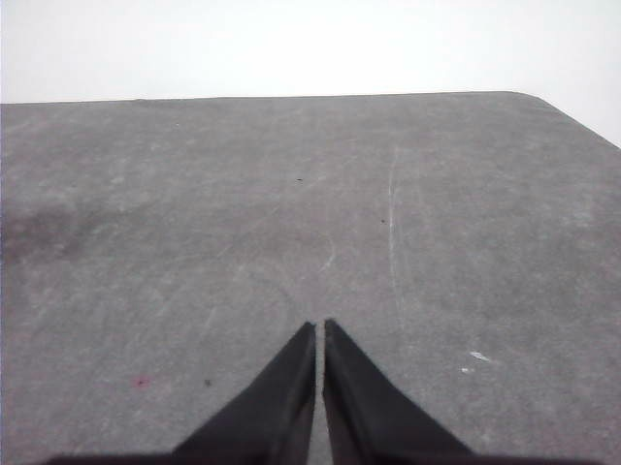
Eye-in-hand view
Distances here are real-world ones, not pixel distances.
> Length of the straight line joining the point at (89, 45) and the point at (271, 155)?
37.0 centimetres
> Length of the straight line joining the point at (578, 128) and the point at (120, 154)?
57.8 centimetres
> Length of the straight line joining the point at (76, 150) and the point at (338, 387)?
53.7 centimetres
